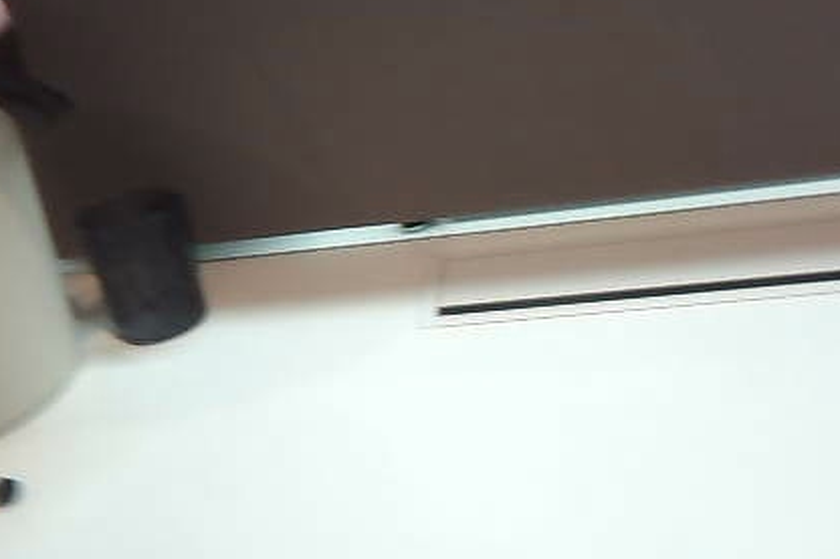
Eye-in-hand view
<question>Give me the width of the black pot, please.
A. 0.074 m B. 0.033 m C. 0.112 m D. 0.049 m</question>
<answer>A</answer>
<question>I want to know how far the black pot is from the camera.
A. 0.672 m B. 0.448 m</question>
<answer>A</answer>
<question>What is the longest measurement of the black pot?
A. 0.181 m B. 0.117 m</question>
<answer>B</answer>
